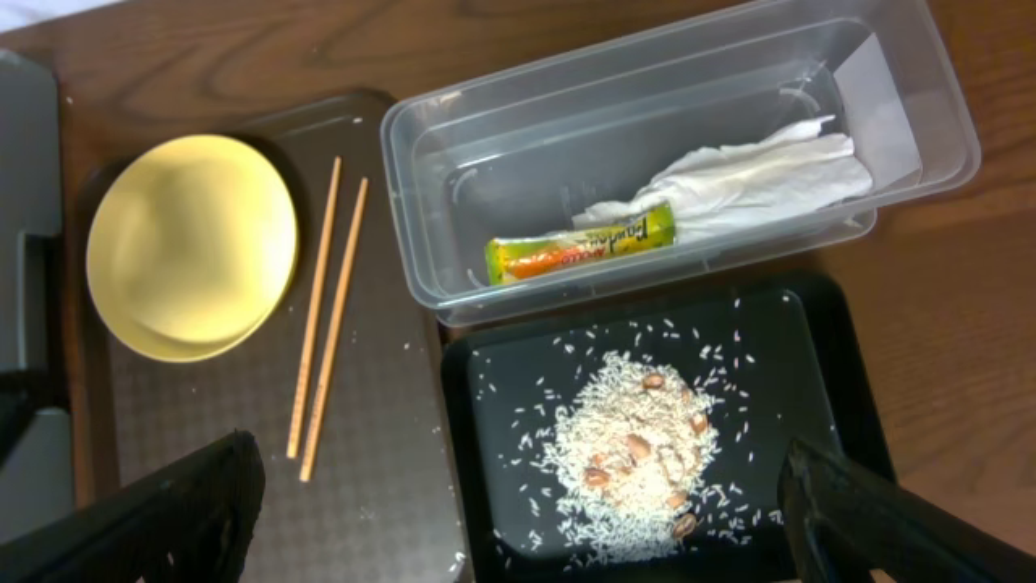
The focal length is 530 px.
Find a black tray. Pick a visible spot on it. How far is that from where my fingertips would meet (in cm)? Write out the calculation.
Where the fingertips would meet: at (512, 482), depth ≈ 9.5 cm
Black tray: at (803, 381), depth ≈ 36.1 cm
Ahead = object depth − fingertip depth = 36.1 − 9.5 = 26.6 cm
Right of the fingertips ≈ 20.1 cm
Down from the fingertips ≈ 2.9 cm
Distance = √(ahead² + right² + down²) = √(26.6² + 20.1² + 2.9²) = 33.5 cm
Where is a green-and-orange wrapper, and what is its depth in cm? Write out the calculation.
Position in the image: (520, 258)
Edge pixels: (488, 263), (673, 226)
Size in the image = √((673 − 488)² + (263 − 226)²) = 189 px
Physical size ≈ 13.1 cm
Distance = focal length × physical size / size in the image = 530 × 13.1 / 189 = 36.7 cm
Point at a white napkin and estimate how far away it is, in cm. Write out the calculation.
Position in the image: (735, 187)
Edge pixels: (577, 228), (852, 154)
Size in the image = √((852 − 577)² + (228 − 154)²) = 285 px
Physical size ≈ 19.3 cm
Distance = focal length × physical size / size in the image = 530 × 19.3 / 285 = 35.9 cm
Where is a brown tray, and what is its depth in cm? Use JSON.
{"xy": [361, 525], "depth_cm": 38.9}
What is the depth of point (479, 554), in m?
0.364
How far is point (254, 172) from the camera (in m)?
0.433
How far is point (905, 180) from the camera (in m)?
0.317
